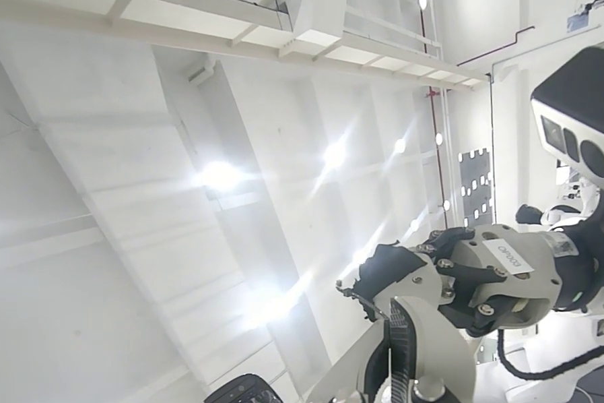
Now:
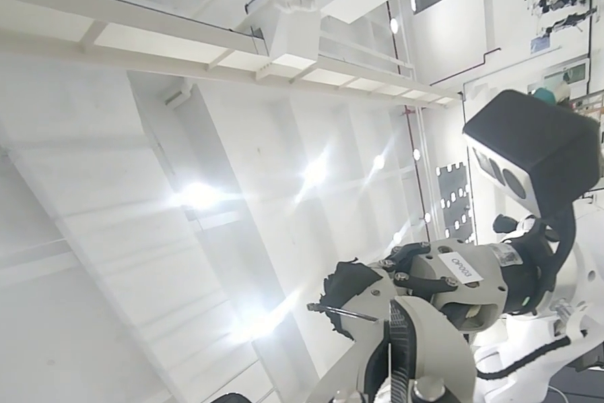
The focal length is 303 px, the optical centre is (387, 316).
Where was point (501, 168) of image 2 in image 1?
[580, 140]
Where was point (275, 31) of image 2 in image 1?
[300, 5]
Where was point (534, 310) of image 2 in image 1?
[584, 307]
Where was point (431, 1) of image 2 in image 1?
out of view
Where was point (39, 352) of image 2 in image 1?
[66, 324]
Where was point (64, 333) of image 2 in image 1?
[90, 307]
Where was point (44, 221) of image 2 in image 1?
[71, 196]
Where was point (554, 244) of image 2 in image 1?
out of view
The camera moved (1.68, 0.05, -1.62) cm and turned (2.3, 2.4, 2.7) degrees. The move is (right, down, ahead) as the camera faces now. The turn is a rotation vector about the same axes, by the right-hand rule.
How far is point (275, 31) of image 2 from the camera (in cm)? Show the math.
Same point in image 1: (300, 5)
Lens distortion: small
Corrected for the turn = (300, 5) rotated by (-2.3, -2.4, -2.7) degrees = (276, 30)
Disparity in x = 276 − 275 = 1 px, too small to triangulate
Depth by eye ≈ 259.4 cm
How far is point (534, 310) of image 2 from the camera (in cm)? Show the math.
Same point in image 1: (584, 307)
Lens distortion: small
Corrected for the turn = (584, 307) rotated by (-2.3, -2.4, -2.7) degrees = (566, 311)
Disparity in x = 566 − 534 = 32 px
Pixels from centre = 566 − 387 = 179 px
Depth = (focal length × move right − pixels from centre × move ahead) / disparity = (303 × 1.68 − 179 × (-1.62)) / 32 = (509.04 − (-289.98)) / 32 = 799.02 / 32 = 25.0 cm
